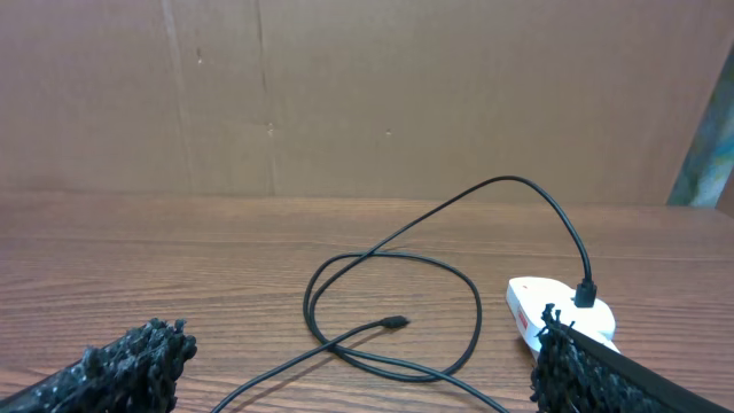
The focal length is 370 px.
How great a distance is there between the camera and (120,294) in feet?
1.332

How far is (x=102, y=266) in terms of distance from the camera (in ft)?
1.492

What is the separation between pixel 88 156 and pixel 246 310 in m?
0.487

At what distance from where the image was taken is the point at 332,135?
60.7 cm

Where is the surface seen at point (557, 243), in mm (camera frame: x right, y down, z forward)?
(263, 53, 502)

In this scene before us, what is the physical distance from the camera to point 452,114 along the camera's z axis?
580 millimetres

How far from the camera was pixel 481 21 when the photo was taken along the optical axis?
20.76 inches

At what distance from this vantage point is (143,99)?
0.602 meters

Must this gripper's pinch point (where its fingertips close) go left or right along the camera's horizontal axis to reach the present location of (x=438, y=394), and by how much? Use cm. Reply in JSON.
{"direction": "right", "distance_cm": 6.0}

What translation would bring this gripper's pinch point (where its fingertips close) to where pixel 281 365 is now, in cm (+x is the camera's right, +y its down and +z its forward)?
(-6.9, 10.1, 21.8)

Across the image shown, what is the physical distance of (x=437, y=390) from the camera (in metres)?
0.296

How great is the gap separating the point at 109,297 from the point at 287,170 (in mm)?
319

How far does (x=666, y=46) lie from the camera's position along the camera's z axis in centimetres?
52.4

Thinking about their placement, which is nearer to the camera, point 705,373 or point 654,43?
point 705,373

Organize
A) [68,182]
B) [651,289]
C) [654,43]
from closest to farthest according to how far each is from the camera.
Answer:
[651,289] → [654,43] → [68,182]

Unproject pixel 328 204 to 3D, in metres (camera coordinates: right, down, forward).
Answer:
(-0.058, 0.000, 0.620)

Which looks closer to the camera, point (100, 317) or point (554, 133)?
point (100, 317)

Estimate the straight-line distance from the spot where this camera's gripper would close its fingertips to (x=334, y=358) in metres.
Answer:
0.254

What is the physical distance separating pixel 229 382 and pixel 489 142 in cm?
49.1

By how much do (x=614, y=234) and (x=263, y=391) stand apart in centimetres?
50.5

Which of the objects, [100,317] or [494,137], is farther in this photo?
[494,137]

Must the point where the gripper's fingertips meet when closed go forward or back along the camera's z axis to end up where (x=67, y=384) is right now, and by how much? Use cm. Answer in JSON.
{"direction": "back", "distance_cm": 3.4}

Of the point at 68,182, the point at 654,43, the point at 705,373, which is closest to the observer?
the point at 705,373

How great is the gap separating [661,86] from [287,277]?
600 millimetres

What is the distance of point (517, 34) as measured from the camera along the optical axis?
531 mm

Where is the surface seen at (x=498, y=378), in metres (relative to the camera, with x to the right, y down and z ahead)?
(0.112, 0.144, 0.307)

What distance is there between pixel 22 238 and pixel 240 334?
0.405 meters
